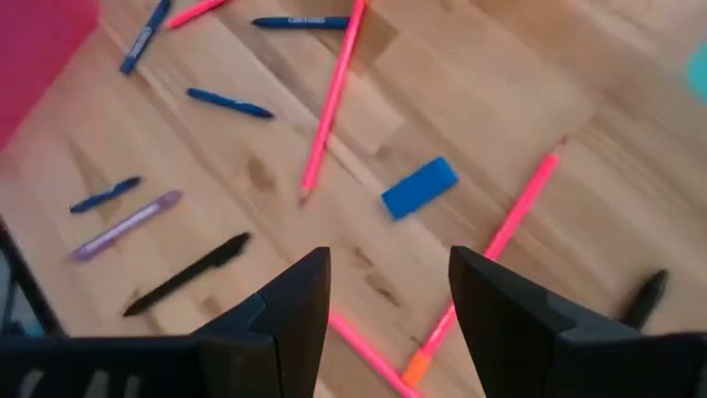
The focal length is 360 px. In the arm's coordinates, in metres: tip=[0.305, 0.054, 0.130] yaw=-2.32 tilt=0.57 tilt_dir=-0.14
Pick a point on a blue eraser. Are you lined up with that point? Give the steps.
Blue eraser: at (420, 186)
Spot straight below the gripper: (446, 247)
Gap right in the image ≈ -0.016 m
Gap up in the image ≈ 0.040 m
Image right, in the arm's axes = (cos(yaw), sin(yaw)) = (cos(-2.32), sin(-2.32)) = (-0.681, -0.732)
Image up, in the arm's axes = (-sin(yaw), cos(yaw)) = (0.732, -0.681)
Move = gap right * image right + gap up * image up = -0.016 * (-0.681, -0.732) + 0.040 * (0.732, -0.681) = (0.040, -0.016) m
Goal = tip + move = (0.305, 0.054) + (0.040, -0.016) = (0.345, 0.038) m
Length of the move = sqrt(0.040^2 + (-0.016)^2) = 0.043 m
Lined up (within 0.02 m)? 0.043 >= 0.02, so no
